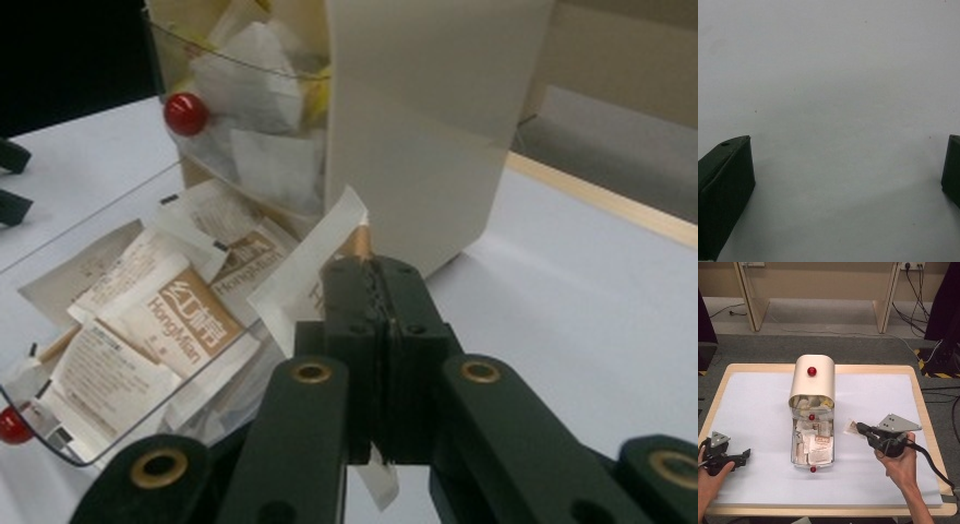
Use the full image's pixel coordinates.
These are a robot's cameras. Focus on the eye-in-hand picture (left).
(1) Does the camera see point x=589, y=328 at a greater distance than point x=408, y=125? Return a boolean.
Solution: true
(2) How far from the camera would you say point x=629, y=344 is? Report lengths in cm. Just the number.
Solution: 29.2
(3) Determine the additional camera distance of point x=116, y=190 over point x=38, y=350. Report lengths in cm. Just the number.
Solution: 14.8
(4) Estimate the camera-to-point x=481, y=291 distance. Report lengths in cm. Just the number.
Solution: 31.4
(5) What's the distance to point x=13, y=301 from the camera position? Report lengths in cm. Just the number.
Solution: 22.0
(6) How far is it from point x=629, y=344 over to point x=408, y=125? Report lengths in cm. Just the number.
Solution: 20.1
